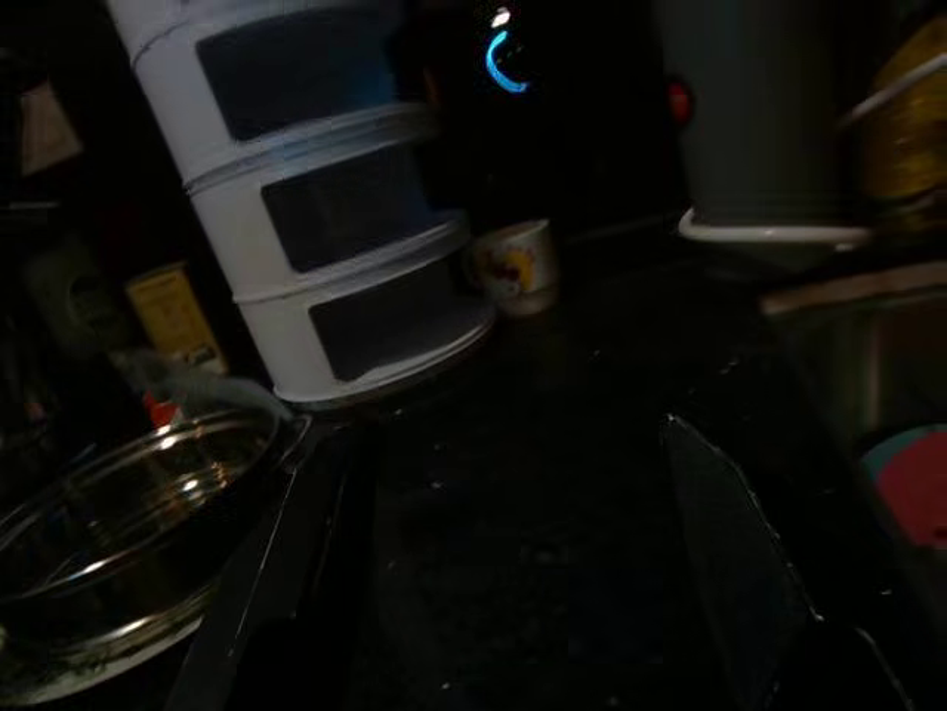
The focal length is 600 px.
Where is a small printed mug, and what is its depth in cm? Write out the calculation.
Location: (514, 262)
Opposite edges: (506, 228), (526, 314)
Size in the image = sqrt((526 - 506)^2 + (314 - 228)^2) = 88 px
Physical size ≈ 8.7 cm
Depth = focal length * physical size / size in the image = 600 * 8.7 / 88 = 59.3 cm
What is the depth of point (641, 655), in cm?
20.2
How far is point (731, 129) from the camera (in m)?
0.464
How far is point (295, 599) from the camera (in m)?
0.067
